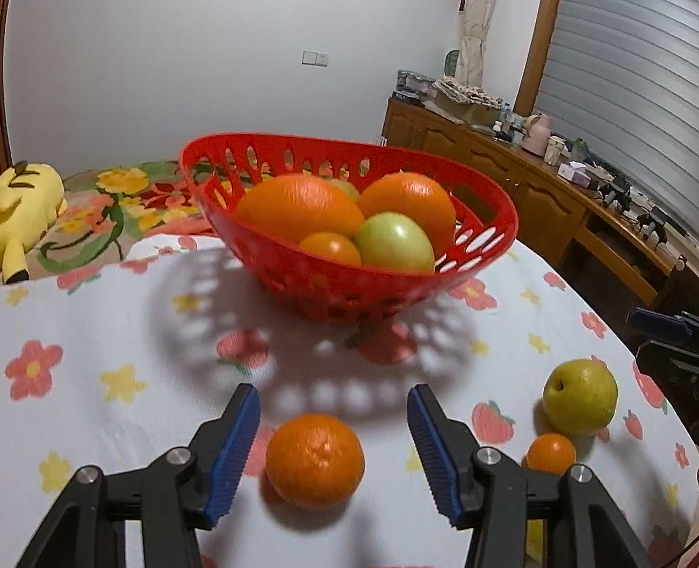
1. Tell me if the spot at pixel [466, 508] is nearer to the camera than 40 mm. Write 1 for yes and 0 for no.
0
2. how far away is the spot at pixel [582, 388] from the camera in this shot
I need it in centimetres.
In this image, the depth of the spot at pixel [582, 388] is roughly 17.0 cm.
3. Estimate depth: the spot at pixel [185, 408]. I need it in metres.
Seen from the camera, the spot at pixel [185, 408] lies at a depth of 0.161 m.
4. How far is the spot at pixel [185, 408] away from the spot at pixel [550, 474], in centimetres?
Straight-line distance, the spot at pixel [185, 408] to the spot at pixel [550, 474]: 17.7 cm.
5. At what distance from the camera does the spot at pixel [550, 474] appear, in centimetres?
Measured from the camera, the spot at pixel [550, 474] is 6.7 cm away.
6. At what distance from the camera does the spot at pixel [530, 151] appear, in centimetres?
The camera sees the spot at pixel [530, 151] at a depth of 152.4 cm.
